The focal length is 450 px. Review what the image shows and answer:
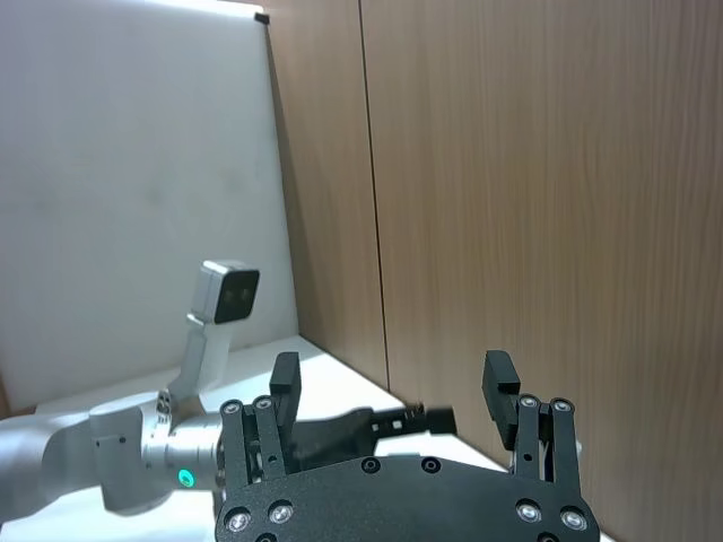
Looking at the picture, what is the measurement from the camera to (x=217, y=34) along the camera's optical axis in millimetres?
845

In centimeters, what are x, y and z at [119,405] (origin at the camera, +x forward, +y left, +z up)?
(35.1, 19.5, -10.8)

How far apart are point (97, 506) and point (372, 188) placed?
1.770ft

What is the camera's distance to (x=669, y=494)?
0.350 m

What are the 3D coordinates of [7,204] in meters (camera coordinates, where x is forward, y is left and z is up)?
(0.722, 0.586, 0.109)

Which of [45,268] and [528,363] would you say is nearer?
[528,363]

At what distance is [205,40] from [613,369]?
2.840 ft

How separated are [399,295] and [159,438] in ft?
1.262

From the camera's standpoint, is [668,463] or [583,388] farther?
[583,388]

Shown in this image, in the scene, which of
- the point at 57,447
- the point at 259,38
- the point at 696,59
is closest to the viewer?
the point at 696,59

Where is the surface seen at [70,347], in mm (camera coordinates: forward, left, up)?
(806, 537, -140)

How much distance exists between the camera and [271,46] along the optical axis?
88.6 centimetres

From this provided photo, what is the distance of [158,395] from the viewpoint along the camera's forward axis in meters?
0.340

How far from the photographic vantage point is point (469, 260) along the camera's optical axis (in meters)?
0.503

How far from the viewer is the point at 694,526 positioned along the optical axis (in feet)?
1.112

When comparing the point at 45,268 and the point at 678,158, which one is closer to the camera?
the point at 678,158

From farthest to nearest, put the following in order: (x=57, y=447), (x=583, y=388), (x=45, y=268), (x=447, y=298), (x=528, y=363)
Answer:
(x=45, y=268) > (x=447, y=298) > (x=528, y=363) > (x=583, y=388) > (x=57, y=447)

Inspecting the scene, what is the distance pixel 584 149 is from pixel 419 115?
0.225m

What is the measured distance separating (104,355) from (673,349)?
0.892 metres

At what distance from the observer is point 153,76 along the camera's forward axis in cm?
80.0

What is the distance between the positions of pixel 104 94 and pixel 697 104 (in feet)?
2.780

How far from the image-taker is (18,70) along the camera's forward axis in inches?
27.58

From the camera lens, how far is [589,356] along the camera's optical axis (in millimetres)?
391
